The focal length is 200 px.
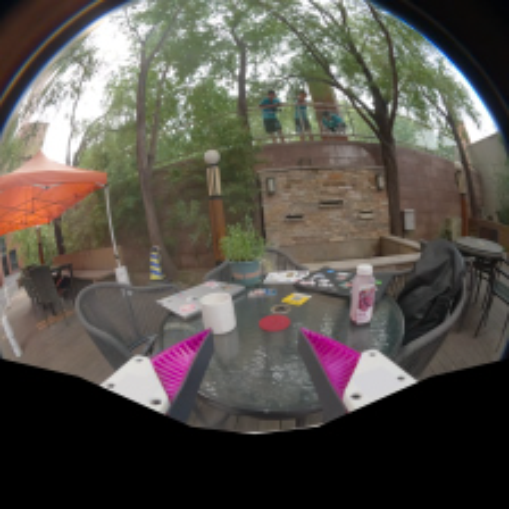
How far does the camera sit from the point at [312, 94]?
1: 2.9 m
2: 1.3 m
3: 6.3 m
1: 2.9 m
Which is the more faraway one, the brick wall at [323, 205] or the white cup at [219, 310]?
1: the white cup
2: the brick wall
2: the brick wall
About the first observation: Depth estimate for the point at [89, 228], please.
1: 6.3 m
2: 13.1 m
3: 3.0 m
3: 3.0 m
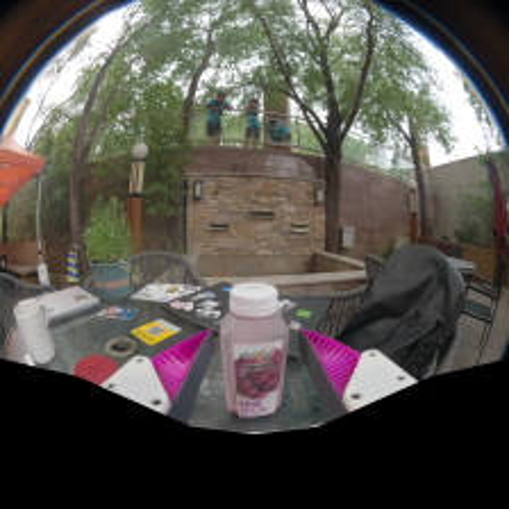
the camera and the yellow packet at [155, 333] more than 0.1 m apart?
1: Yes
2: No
1: Yes
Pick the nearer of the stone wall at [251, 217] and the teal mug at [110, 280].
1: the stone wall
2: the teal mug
2: the teal mug
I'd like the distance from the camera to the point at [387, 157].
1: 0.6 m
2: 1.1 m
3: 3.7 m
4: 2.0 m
3: 3.7 m
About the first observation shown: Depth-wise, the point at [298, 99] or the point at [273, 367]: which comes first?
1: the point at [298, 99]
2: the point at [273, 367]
2: the point at [273, 367]
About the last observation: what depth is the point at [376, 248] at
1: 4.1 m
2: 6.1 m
1: 4.1 m
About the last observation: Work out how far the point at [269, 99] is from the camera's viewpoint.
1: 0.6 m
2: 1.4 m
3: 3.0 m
3: 3.0 m
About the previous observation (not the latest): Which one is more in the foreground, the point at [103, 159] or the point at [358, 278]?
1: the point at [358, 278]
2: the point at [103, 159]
1: the point at [358, 278]
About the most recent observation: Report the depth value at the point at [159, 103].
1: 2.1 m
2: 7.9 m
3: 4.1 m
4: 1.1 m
1: 2.1 m
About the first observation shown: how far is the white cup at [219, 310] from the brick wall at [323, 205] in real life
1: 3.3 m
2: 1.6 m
1: 3.3 m
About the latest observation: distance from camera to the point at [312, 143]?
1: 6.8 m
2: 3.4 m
2: 3.4 m
